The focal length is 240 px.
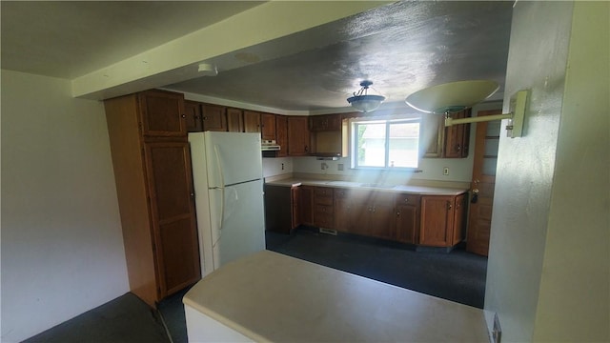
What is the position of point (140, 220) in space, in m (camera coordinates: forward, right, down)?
(2.22, -1.51, 0.45)

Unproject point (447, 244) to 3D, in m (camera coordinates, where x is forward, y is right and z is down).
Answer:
(3.17, 1.86, 0.95)

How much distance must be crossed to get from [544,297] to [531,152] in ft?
0.93

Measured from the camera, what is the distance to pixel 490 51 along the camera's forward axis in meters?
1.63

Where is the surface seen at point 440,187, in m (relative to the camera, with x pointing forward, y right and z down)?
(3.44, 1.92, 0.22)

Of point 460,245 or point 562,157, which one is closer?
point 562,157

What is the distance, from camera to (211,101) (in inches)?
118

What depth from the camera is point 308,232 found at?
407cm

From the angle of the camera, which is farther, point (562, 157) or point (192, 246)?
point (192, 246)

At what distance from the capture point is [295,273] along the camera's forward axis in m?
1.25

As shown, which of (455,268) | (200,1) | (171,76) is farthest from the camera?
(455,268)

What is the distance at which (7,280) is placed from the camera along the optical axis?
1.82 metres

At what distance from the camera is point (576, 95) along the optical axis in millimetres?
380

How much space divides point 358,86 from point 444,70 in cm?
77

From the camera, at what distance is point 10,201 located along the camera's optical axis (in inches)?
70.6

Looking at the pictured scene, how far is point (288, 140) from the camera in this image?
4152 millimetres

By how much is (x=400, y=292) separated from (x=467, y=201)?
9.02ft

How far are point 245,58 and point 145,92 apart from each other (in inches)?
53.4

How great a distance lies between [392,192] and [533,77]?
2.92 metres

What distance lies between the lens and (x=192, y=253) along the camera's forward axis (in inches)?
99.2

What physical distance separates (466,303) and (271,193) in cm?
291

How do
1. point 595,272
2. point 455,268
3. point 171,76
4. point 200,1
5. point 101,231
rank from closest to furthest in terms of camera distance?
1. point 595,272
2. point 200,1
3. point 171,76
4. point 101,231
5. point 455,268
